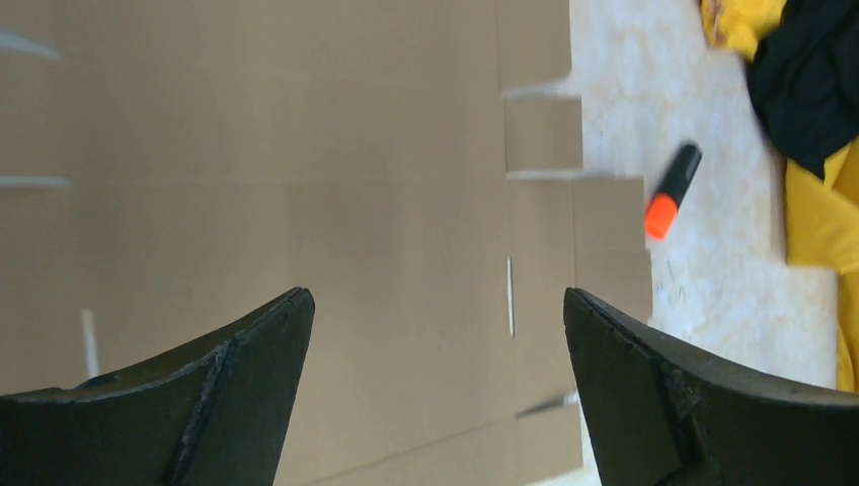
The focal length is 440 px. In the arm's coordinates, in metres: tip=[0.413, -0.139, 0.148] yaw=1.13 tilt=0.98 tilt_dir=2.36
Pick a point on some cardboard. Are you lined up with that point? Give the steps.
Cardboard: pixel (291, 139)
Going straight down, the gripper lands at: (338, 280)
Offset right in the image ≈ -0.030 m
Offset up in the image ≈ 0.082 m
Image right, in the arm's axes = (cos(yaw), sin(yaw)) = (cos(1.13), sin(1.13)) = (0.427, 0.904)
Image up, in the arm's axes = (-sin(yaw), cos(yaw)) = (-0.904, 0.427)
Move = offset right × image right + offset up × image up = -0.030 × (0.427, 0.904) + 0.082 × (-0.904, 0.427) = (-0.087, 0.008) m
Goal = tip + move = (0.413, -0.139) + (-0.087, 0.008) = (0.326, -0.131) m
Length of the move = √((-0.087)² + 0.008²) = 0.087 m
Lined up (within 0.02 m)? 0.087 ≥ 0.02, so no
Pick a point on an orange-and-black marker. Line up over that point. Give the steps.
Orange-and-black marker: pixel (664, 208)
Going straight down, the gripper lands at: (338, 280)
Offset right in the image ≈ 0.292 m
Offset up in the image ≈ 0.059 m
Image right, in the arm's axes = (cos(yaw), sin(yaw)) = (cos(1.13), sin(1.13)) = (0.427, 0.904)
Image up, in the arm's axes = (-sin(yaw), cos(yaw)) = (-0.904, 0.427)
Move = offset right × image right + offset up × image up = 0.292 × (0.427, 0.904) + 0.059 × (-0.904, 0.427) = (0.071, 0.289) m
Goal = tip + move = (0.413, -0.139) + (0.071, 0.289) = (0.484, 0.150) m
Length of the move = √(0.071² + 0.289²) = 0.298 m
Lined up before the move (within 0.02 m)? 0.298 ≥ 0.02, so no
